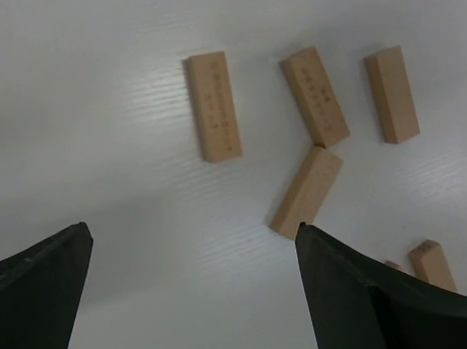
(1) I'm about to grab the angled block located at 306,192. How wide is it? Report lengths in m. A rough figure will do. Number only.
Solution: 0.03
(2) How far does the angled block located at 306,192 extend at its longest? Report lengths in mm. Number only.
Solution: 75
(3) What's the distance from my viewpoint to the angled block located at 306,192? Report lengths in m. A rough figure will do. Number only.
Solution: 0.30
